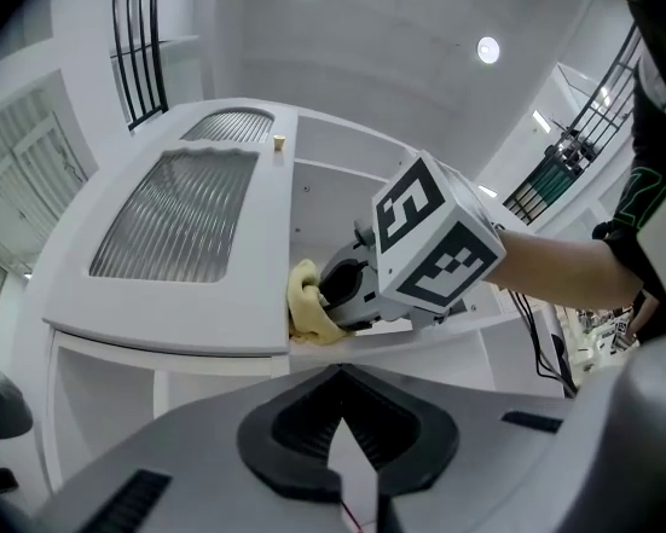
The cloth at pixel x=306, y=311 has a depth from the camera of 0.15 metres.
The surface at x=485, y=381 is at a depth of 0.45 metres.
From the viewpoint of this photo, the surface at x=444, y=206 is 0.08 metres away.
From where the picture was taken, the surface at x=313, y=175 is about 0.34 metres away.
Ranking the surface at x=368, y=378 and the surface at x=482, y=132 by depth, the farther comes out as the surface at x=482, y=132.
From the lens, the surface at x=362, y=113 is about 2.39 metres away.
